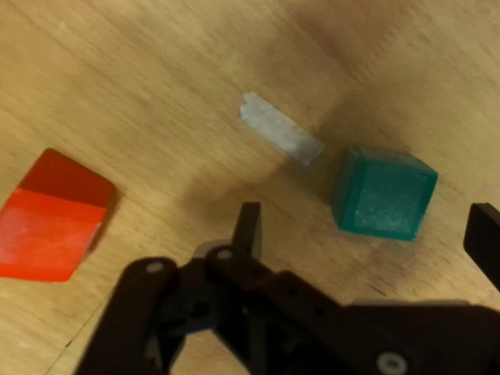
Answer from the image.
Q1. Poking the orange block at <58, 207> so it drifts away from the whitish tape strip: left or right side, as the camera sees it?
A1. Right.

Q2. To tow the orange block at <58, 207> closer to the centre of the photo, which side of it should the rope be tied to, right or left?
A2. Right.

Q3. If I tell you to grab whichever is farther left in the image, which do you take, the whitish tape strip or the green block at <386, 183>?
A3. The whitish tape strip.

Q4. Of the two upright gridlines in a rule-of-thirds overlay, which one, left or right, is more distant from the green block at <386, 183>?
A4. Left.

